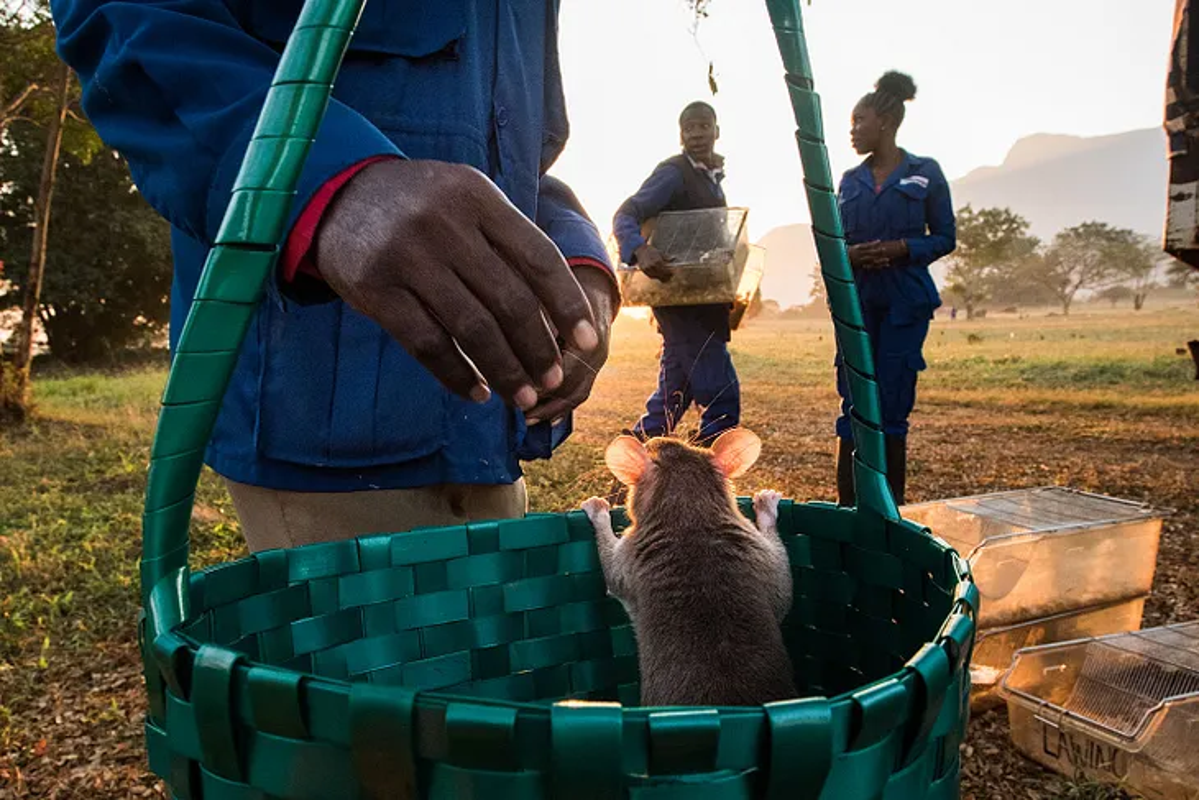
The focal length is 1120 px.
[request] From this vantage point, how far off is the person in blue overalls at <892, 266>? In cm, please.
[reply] Around 397 cm
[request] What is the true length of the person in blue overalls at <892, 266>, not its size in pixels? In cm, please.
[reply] Around 155 cm
